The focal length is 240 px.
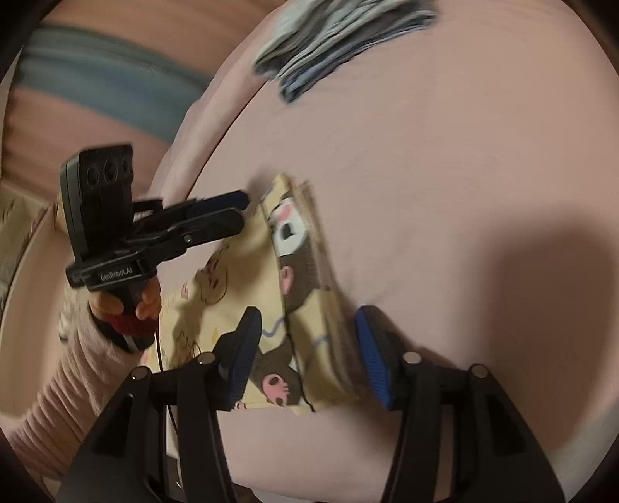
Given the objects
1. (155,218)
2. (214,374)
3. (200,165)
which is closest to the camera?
(214,374)

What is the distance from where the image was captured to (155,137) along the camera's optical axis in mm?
1122

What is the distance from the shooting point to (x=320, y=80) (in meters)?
0.242

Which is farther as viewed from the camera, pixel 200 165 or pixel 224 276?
pixel 200 165

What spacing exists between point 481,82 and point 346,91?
5.30 inches

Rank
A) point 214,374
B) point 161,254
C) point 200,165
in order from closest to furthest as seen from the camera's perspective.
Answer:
point 214,374
point 161,254
point 200,165

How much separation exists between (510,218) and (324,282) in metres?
0.104

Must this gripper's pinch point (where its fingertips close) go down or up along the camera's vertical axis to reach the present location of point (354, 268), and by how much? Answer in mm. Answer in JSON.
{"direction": "up", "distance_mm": 27}

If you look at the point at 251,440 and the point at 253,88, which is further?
the point at 253,88

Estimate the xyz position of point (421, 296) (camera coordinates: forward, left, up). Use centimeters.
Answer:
(9.7, -4.9, -2.0)

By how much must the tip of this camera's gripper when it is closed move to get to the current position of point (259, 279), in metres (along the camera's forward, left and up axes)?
(0.047, 0.041, 0.016)

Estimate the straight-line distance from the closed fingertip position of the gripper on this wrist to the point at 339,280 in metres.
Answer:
0.025

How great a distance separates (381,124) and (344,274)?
10.9 centimetres

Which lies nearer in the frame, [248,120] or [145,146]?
[248,120]

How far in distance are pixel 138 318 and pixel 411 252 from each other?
0.249m

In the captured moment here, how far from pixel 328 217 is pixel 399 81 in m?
0.129

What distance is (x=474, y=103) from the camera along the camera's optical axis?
3.67 inches

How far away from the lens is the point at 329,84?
0.221 metres

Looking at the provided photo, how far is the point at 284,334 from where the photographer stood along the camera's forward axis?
0.452ft

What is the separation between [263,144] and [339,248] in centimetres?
22.0

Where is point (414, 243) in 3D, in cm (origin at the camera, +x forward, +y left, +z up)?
(10.6, -4.9, 0.4)

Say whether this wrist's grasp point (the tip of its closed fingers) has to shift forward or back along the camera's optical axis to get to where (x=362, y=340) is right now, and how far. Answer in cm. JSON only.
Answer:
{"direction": "back", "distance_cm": 3.0}

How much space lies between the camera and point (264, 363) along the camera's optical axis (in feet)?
0.471

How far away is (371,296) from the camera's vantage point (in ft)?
0.379

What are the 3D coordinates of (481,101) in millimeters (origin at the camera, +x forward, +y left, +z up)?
(90, -99, 88)

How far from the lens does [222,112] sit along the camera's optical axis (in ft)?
1.593

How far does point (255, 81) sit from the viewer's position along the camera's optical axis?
44.6cm
